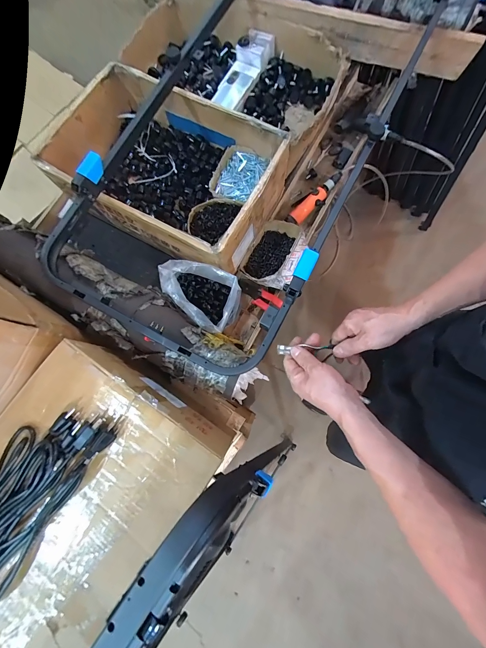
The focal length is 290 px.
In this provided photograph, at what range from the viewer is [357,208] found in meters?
1.481

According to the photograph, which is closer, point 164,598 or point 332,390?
point 164,598

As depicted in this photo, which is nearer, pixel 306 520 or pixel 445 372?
pixel 445 372

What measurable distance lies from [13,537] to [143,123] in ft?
3.284

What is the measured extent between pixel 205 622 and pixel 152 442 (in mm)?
1262

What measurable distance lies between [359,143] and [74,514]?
1138 mm

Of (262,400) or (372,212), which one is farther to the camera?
(372,212)

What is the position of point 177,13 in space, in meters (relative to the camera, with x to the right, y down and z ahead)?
(-0.207, -0.982, 0.894)

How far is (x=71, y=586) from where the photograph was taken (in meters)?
0.420

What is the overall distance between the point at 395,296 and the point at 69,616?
1543 mm

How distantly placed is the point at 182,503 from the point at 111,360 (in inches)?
11.05

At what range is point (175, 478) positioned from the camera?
1.441ft

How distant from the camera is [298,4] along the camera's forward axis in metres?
0.754

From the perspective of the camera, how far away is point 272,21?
31.59 inches

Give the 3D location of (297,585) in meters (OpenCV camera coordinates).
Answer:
(0.226, 1.077, 1.195)

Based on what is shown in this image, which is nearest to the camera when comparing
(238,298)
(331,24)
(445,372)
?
(445,372)

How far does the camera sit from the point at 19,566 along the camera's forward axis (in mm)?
437

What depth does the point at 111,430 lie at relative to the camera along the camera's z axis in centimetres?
45.5

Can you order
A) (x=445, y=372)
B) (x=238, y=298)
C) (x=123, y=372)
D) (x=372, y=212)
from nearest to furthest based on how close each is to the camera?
(x=445, y=372) < (x=123, y=372) < (x=238, y=298) < (x=372, y=212)

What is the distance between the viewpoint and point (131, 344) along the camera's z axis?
0.564m

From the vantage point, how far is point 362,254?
4.532 ft

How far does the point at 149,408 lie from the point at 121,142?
0.806m

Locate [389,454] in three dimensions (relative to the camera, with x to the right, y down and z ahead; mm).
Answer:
(197, 175, 387)
